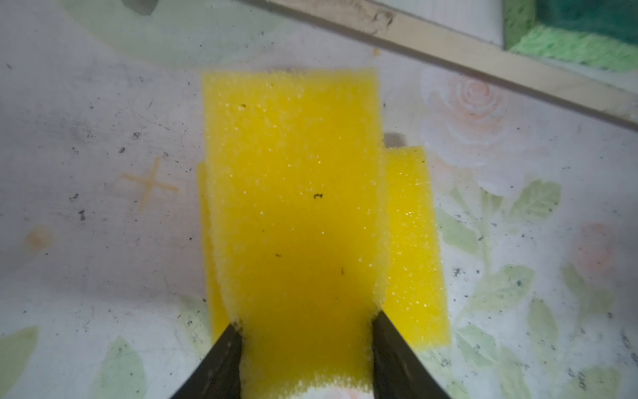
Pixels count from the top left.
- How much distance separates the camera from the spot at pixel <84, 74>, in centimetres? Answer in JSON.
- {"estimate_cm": 13.9}
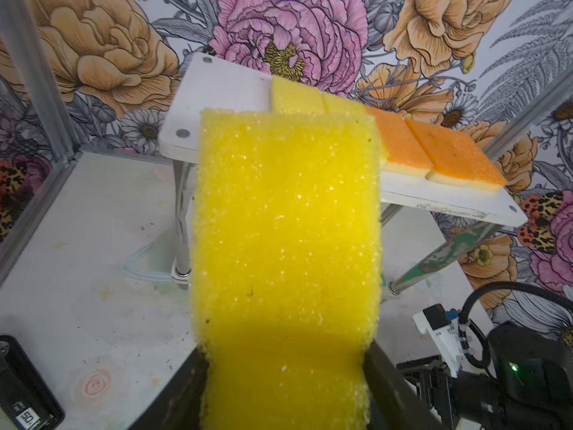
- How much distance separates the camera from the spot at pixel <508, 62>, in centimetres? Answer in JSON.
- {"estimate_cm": 58.3}
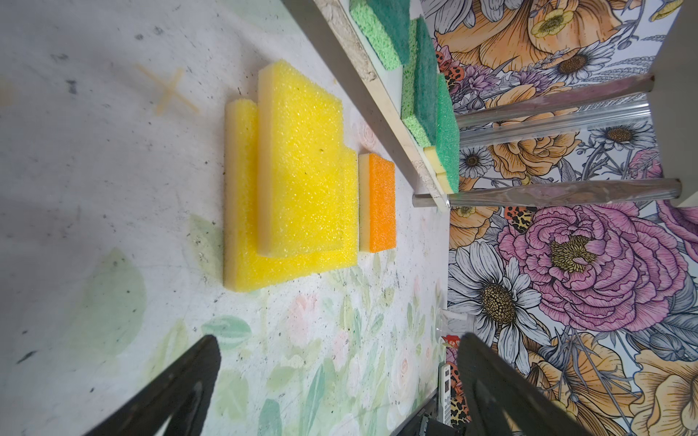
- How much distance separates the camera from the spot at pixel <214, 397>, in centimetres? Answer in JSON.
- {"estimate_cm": 15.4}
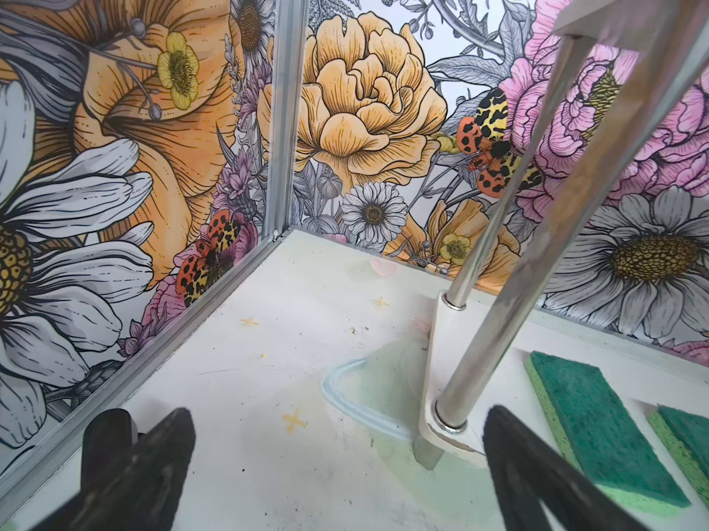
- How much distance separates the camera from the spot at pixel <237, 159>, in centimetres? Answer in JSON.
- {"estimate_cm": 44.6}
